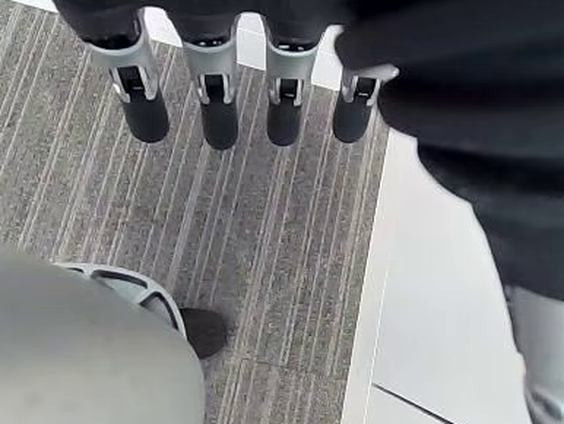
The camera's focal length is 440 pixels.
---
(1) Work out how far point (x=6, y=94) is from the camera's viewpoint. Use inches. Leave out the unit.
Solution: 23.1
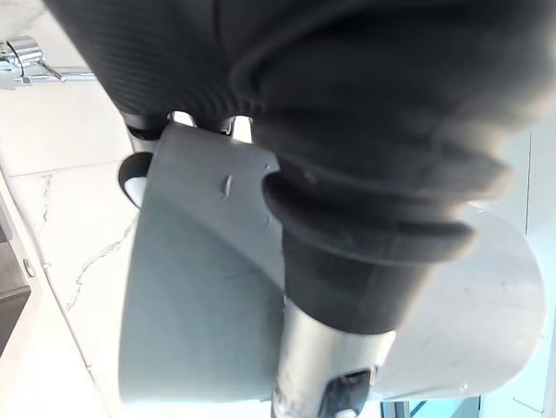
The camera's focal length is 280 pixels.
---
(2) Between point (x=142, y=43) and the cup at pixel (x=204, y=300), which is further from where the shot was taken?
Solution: cup at pixel (x=204, y=300)
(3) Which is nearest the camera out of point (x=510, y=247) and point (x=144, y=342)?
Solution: point (x=144, y=342)
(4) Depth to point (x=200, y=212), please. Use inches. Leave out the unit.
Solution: 3.3
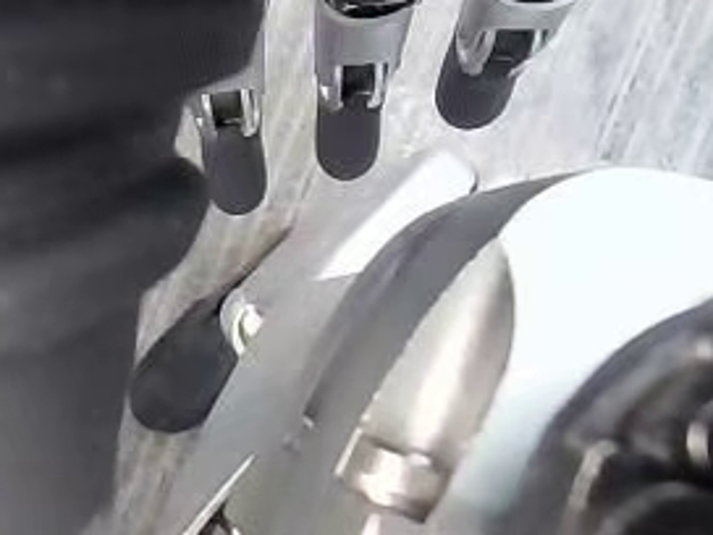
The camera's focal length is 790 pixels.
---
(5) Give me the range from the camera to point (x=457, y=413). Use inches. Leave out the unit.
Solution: 7.6
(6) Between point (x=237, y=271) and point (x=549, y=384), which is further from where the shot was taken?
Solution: point (x=237, y=271)
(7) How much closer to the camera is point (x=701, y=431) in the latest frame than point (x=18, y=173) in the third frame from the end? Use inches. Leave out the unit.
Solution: 16.3
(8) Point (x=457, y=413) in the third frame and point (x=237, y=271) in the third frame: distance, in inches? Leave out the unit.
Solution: 17.3
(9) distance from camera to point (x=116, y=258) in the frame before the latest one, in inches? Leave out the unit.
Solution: 21.8
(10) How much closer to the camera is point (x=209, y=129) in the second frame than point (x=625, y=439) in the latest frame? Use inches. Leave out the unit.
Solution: 2.9
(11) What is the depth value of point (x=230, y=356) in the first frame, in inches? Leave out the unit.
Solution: 22.6
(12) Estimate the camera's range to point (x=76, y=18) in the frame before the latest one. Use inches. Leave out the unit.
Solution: 2.2
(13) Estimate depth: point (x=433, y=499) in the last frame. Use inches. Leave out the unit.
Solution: 7.3
